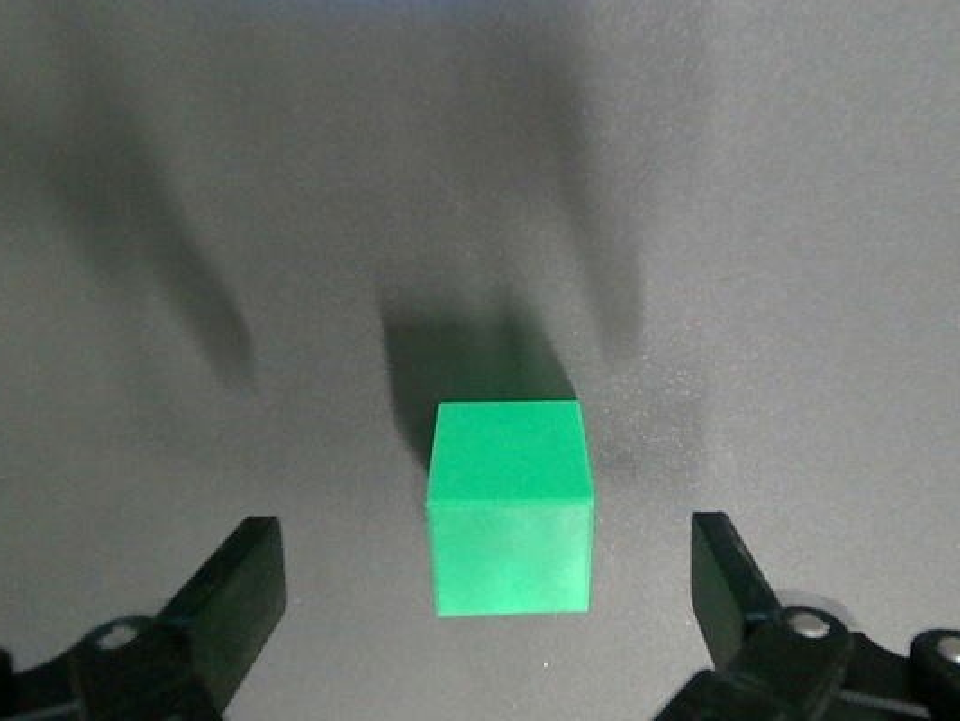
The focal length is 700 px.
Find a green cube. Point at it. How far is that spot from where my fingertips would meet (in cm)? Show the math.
Where the fingertips would meet: pixel (489, 560), depth ~ 16.4 cm
Green cube: pixel (510, 507), depth ~ 14.3 cm
Forward = object depth - fingertip depth = 14.3 - 16.4 = -2.1 cm
Right of the fingertips ~ 0.6 cm
Down from the fingertips ~ -1.9 cm
Straight-line distance = sqrt(forward**2 + right**2 + down**2) = sqrt((-2.1)**2 + 0.6**2 + (-1.9)**2) = 2.9 cm
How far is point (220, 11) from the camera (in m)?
0.126
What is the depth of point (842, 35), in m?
0.132
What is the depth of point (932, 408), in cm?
17.5
